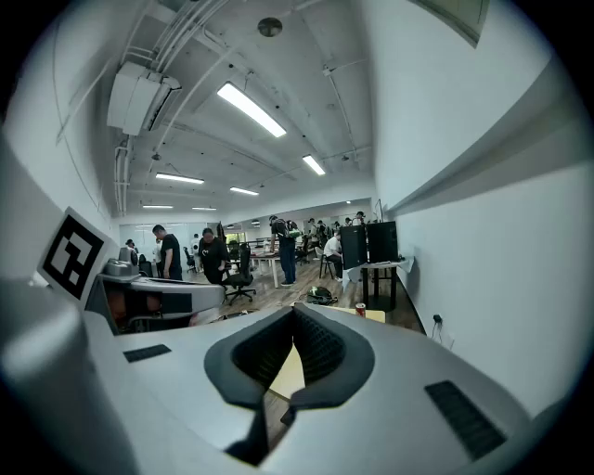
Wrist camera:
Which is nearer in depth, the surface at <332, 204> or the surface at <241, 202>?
That would be the surface at <332, 204>.
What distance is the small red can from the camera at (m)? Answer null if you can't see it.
Close to 0.62 m.
